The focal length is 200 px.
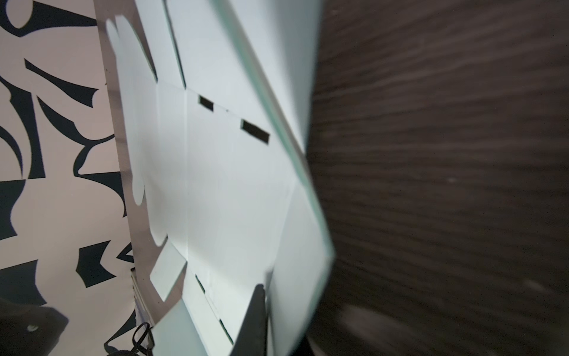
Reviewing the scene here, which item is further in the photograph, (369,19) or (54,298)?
(54,298)

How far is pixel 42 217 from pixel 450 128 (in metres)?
0.68

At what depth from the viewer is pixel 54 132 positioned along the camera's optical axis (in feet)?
1.44

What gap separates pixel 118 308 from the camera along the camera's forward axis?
0.56 m

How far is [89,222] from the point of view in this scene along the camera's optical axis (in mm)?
494

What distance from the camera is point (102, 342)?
54.2cm

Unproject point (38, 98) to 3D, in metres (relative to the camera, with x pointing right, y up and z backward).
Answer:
(-0.486, 0.159, -0.415)

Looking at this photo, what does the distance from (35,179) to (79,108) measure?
169 millimetres

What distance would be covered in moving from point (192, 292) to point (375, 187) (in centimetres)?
19.0

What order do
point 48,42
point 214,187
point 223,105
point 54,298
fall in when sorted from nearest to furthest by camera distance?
1. point 223,105
2. point 214,187
3. point 48,42
4. point 54,298

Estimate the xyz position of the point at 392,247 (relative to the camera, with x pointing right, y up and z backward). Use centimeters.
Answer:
(3.6, -1.9, -5.9)

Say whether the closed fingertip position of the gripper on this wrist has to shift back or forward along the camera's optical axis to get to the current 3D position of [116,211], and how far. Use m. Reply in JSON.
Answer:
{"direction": "forward", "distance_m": 0.434}

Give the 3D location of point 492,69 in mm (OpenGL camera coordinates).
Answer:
(45, 21, -41)

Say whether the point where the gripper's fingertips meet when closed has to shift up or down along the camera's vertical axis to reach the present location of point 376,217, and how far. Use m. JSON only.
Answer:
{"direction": "up", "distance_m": 0.039}

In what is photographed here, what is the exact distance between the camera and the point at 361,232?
0.07 metres

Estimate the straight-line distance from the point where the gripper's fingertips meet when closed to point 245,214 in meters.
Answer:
0.04

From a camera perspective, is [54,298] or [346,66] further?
[54,298]

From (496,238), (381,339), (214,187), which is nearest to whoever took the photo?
(496,238)

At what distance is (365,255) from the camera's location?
0.07 meters

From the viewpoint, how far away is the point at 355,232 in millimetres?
67

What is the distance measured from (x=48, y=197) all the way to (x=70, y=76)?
25.8cm

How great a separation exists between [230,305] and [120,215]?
55.5 centimetres

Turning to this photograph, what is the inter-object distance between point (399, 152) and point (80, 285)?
2.369 feet

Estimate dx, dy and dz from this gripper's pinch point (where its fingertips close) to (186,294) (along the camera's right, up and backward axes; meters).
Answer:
(-0.085, -0.058, -0.107)

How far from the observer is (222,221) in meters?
0.11

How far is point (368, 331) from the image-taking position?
68 millimetres

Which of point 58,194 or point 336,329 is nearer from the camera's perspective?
point 336,329
